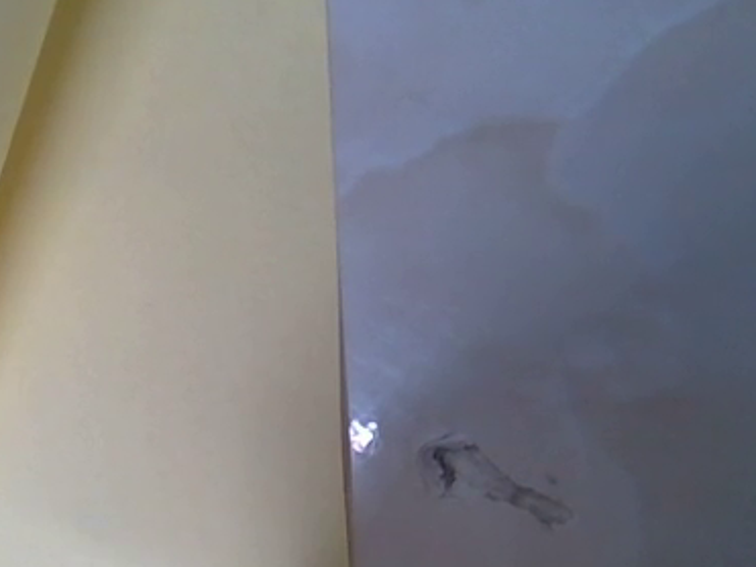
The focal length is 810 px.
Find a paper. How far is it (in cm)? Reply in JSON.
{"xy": [164, 300], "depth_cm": 8.5}
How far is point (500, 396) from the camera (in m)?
0.069
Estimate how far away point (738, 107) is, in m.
0.053
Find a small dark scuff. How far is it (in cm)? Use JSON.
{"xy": [488, 474], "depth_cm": 7.3}
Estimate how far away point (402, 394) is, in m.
0.074
